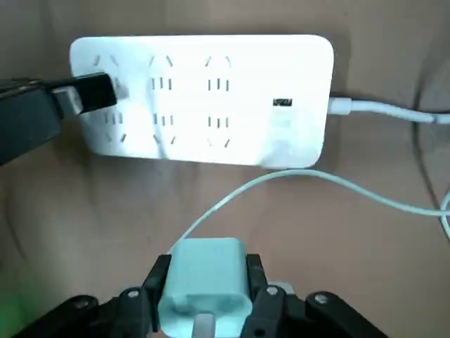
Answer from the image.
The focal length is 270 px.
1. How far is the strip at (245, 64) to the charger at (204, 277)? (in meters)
roughly 0.131 meters
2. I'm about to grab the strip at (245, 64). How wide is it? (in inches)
Roughly 3.4 inches.
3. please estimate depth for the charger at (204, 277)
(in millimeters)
Depth: 122 millimeters.
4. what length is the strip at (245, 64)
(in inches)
Approximately 6.4 inches.
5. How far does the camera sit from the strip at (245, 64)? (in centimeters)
Roughly 17.6 centimeters from the viewpoint.
